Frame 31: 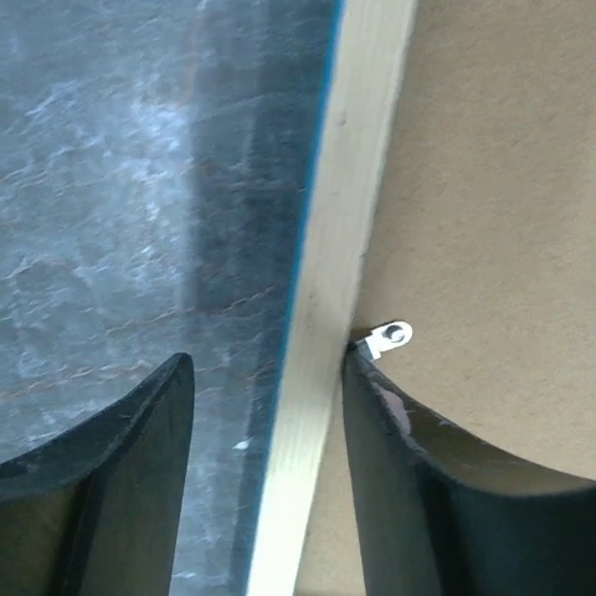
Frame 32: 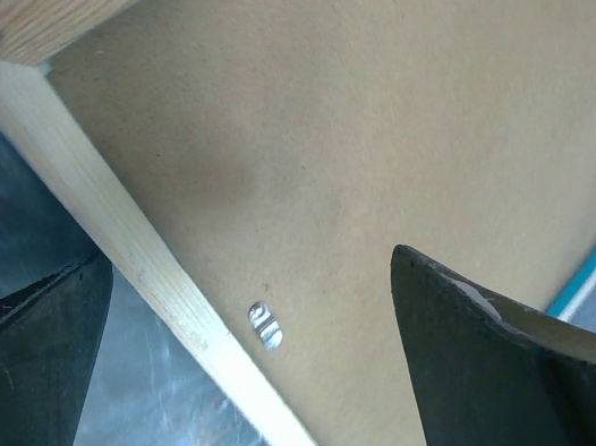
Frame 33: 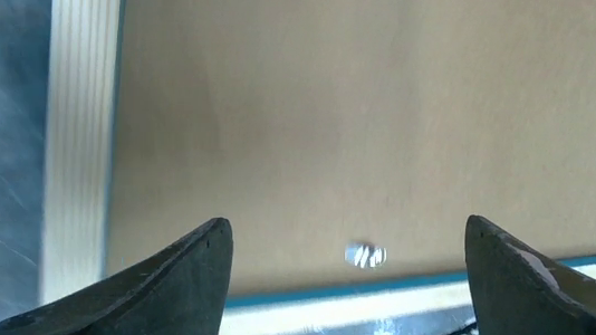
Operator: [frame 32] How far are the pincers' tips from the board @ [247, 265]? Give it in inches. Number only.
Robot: 1.4
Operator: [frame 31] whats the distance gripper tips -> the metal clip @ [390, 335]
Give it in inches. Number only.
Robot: 1.5
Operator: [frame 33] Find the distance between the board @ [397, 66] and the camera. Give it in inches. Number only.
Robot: 7.8
